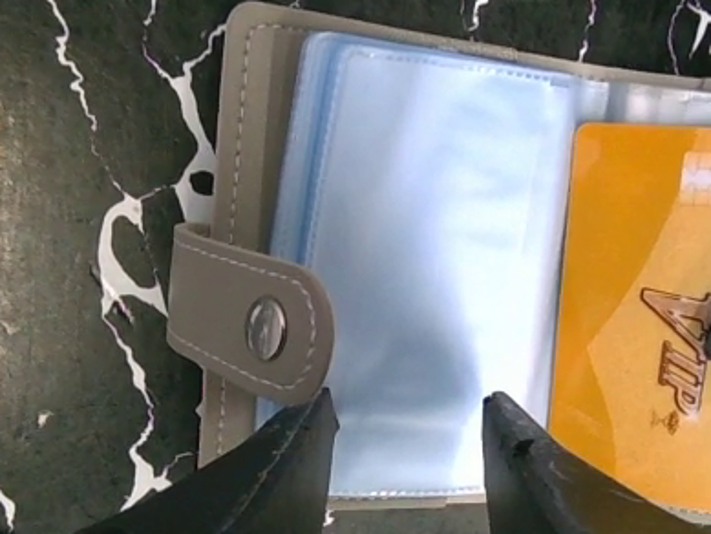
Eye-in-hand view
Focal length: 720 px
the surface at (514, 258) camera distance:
15.2 centimeters
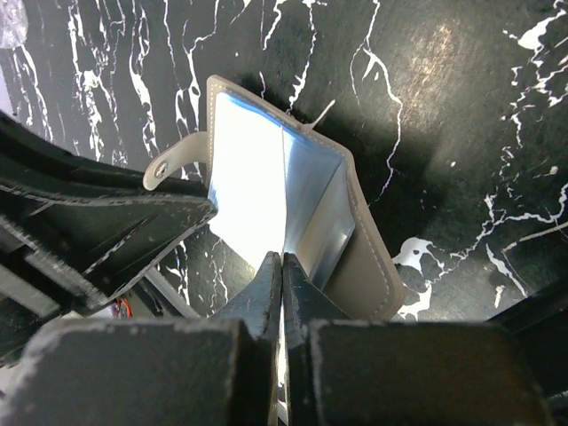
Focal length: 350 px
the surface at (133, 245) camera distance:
19.6 centimeters
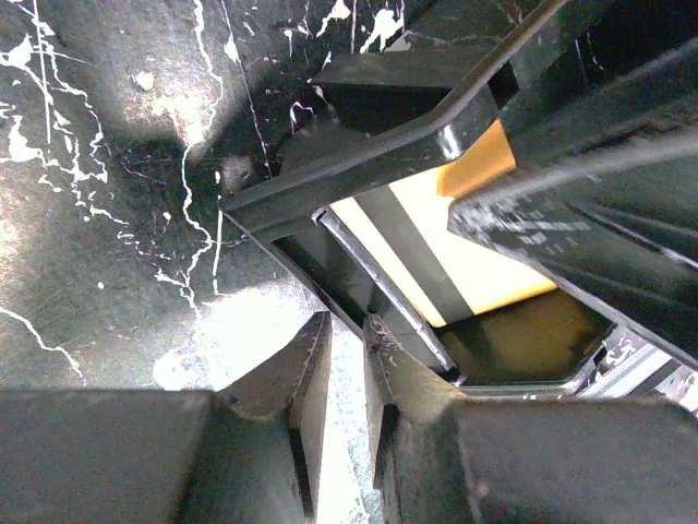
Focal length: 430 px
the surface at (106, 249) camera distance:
13.0 centimeters
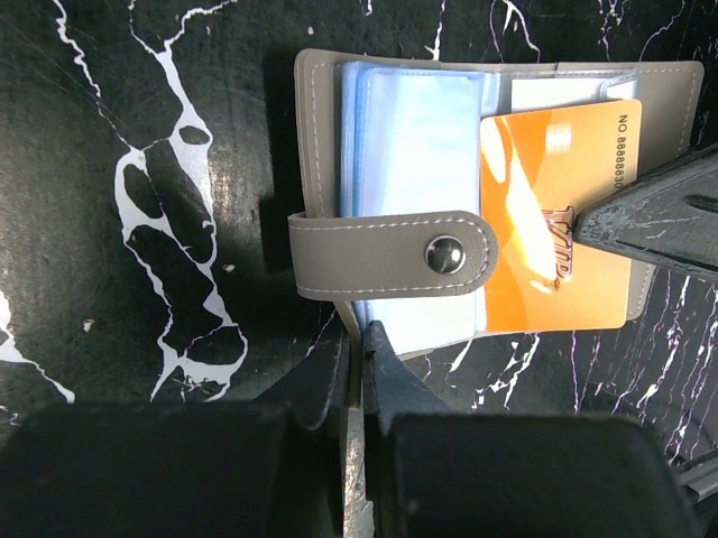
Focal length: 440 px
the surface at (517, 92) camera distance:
15.2 centimeters
